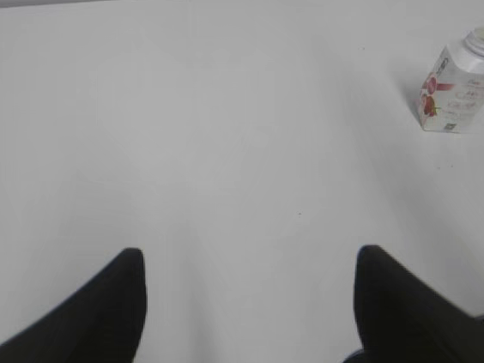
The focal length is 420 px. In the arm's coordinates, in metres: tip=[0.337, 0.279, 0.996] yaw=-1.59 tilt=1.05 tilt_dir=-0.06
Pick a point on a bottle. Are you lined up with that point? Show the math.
Bottle: at (462, 83)
Going straight down, the gripper lands: below the picture
Error right in the picture ≈ 0.213 m
Error up in the picture ≈ 0.257 m
Picture right, in the arm's axes = (cos(yaw), sin(yaw)) = (cos(-1.59), sin(-1.59)) = (-0.019, -1.000)
Picture up, in the arm's axes = (-sin(yaw), cos(yaw)) = (1.000, -0.019)
Move = error right × picture right + error up × picture up = 0.213 × (-0.019, -1.000) + 0.257 × (1.000, -0.019) = (0.253, -0.218) m
Goal = tip + move = (0.337, 0.279) + (0.253, -0.218) = (0.590, 0.061) m
Length of the move = √(0.253² + (-0.218)²) = 0.334 m
Lined up (within 0.02 m)? 0.334 ≥ 0.02, so no
